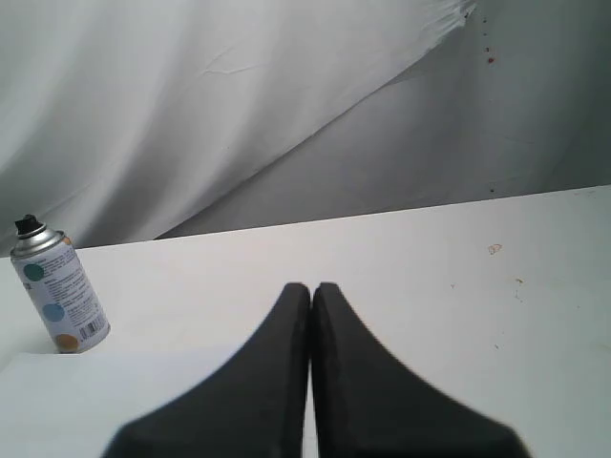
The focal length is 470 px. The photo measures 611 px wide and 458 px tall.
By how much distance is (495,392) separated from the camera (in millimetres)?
358

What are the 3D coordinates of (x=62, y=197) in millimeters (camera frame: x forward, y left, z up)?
(1067, 545, 30)

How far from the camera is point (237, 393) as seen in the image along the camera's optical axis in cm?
6.7

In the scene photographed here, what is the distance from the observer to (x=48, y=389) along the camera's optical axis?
47.6cm

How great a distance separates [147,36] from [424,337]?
2.325 ft

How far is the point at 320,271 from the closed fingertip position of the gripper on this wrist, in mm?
462

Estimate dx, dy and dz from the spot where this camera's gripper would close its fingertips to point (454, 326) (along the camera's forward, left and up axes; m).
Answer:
(0.315, -0.136, -0.073)

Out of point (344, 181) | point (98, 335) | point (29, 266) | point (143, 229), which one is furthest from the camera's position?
point (143, 229)

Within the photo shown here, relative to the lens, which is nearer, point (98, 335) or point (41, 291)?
point (41, 291)

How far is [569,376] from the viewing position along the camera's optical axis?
0.358 meters

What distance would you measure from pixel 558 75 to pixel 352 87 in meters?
0.341

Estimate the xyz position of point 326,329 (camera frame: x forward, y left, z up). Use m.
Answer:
(0.092, -0.004, -0.023)

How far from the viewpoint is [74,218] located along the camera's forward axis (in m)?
1.070

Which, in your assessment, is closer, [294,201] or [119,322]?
[119,322]

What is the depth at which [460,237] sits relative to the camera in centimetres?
58.4

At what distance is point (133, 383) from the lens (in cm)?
45.8

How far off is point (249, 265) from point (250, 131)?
0.363 m

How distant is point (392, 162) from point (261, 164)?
0.859 feet

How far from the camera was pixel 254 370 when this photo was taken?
0.075 m

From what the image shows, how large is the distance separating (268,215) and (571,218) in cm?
59.5

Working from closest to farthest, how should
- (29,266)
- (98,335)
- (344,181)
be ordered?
(29,266), (98,335), (344,181)

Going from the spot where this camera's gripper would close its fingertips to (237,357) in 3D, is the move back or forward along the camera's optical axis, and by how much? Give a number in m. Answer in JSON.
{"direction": "back", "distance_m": 0.040}

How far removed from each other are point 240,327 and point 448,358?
0.218 metres

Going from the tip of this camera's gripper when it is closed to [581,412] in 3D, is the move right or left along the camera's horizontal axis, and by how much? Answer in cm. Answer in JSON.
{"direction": "right", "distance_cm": 18.9}

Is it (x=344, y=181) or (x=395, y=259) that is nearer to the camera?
(x=395, y=259)

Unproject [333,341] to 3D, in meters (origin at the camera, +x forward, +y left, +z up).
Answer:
(0.087, -0.005, -0.024)

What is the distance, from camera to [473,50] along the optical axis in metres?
0.798
